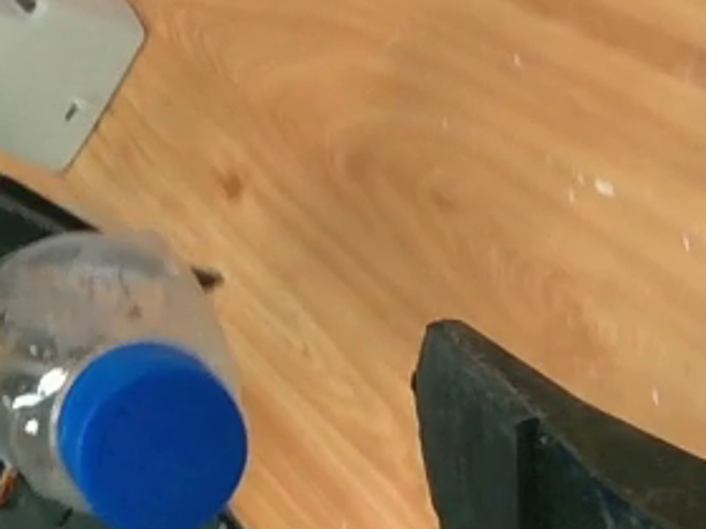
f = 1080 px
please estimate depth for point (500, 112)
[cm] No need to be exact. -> about 45 centimeters
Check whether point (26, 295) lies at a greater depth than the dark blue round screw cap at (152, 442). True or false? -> true
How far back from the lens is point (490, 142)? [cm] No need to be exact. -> about 45 centimeters
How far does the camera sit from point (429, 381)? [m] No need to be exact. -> about 0.14 meters
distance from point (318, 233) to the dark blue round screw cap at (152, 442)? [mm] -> about 333 millimeters
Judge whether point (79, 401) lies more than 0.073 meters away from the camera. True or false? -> true
